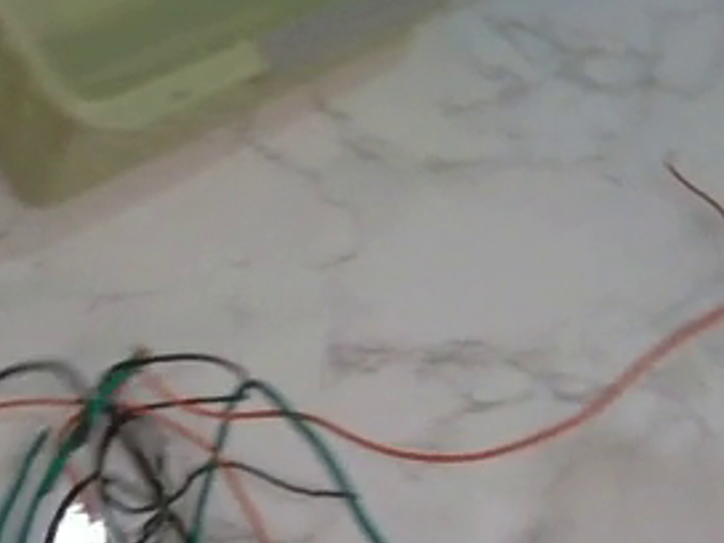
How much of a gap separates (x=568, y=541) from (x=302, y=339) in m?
0.126

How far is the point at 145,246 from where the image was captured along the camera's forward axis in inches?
14.20

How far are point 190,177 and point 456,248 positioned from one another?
0.363ft

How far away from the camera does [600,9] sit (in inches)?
19.96

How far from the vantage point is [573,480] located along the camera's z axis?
1.335 feet

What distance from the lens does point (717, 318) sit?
0.471 m

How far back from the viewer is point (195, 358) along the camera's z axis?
0.354 meters

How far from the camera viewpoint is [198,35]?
0.399 meters

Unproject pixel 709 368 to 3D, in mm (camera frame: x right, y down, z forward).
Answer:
(143, 42, 458)

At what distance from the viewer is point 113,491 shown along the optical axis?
12.76 inches

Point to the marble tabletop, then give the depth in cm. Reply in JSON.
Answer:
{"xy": [544, 214], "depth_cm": 44.8}

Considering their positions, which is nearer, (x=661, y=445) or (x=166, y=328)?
(x=166, y=328)

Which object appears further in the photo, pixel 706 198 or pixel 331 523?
pixel 706 198

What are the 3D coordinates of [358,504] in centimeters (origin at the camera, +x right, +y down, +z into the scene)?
(-0.2, 8.1, 36.2)

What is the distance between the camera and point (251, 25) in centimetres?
41.2

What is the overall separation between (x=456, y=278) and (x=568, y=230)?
0.062 m

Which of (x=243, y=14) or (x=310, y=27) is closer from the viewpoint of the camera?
(x=310, y=27)

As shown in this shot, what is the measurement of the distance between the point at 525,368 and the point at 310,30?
0.166 m
